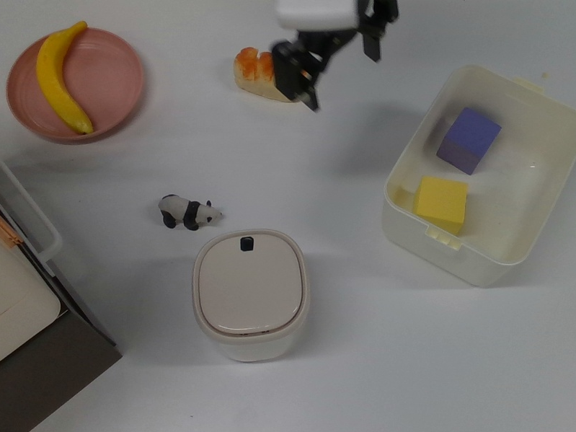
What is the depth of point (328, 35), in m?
0.616
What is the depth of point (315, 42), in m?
0.611
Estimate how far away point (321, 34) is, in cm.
60.8
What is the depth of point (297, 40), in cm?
60.9
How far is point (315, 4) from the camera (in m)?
0.497
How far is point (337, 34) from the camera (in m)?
0.616
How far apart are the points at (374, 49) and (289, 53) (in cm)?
13.5
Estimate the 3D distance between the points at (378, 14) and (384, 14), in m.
0.007
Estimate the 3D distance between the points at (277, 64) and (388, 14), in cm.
13.3
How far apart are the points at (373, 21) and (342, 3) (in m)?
0.186
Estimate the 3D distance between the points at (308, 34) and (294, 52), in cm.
2.2
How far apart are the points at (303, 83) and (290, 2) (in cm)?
15.1
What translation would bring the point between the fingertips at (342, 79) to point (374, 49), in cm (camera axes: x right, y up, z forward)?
3.5, 3.1, -0.9
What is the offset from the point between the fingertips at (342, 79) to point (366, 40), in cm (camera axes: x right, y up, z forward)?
2.6, 4.1, -0.8
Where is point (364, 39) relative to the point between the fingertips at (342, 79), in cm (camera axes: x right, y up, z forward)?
2.4, 4.3, -0.7
